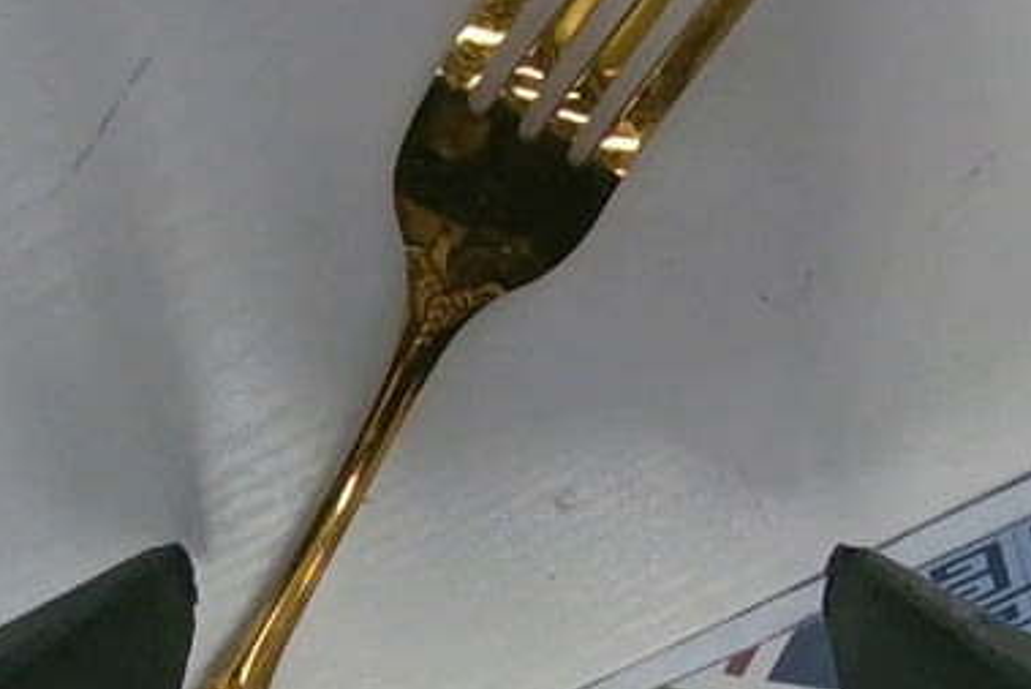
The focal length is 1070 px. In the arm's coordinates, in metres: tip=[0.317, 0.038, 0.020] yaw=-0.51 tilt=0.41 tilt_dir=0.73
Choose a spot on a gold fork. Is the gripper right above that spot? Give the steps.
Gold fork: at (496, 202)
Going straight down, the gripper lands at: (496, 524)
Offset right in the picture ~ 0.000 m
Offset up in the picture ~ 0.048 m
Picture right, in the arm's axes = (cos(yaw), sin(yaw)) = (cos(-0.51), sin(-0.51)) = (0.873, -0.488)
Picture up, in the arm's axes = (-sin(yaw), cos(yaw)) = (0.488, 0.873)
Move = offset right * picture right + offset up * picture up = 0.000 * (0.873, -0.488) + 0.048 * (0.488, 0.873) = (0.023, 0.042) m
New position = tip + move = (0.317, 0.038) + (0.023, 0.042) = (0.340, 0.080) m
Distance to move = sqrt(0.023**2 + 0.042**2) = 0.048 m
Lined up (within 0.02 m)? 0.048 >= 0.02, so no
